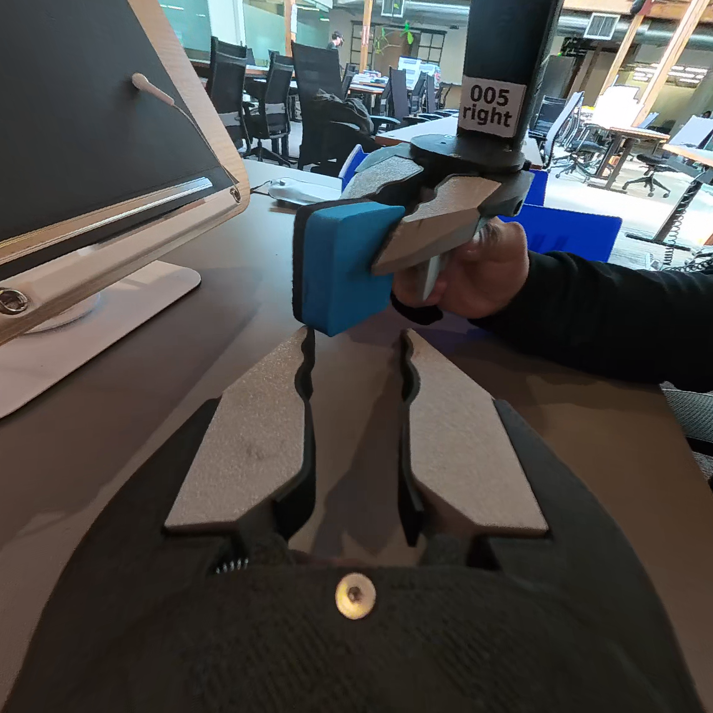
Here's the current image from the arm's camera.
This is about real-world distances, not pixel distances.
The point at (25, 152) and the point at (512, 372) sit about 34.4 centimeters from each other.
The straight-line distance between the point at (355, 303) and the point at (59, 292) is 13.7 centimeters.
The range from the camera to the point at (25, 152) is 17.1 centimeters.
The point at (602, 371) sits 30.0 centimeters from the camera.
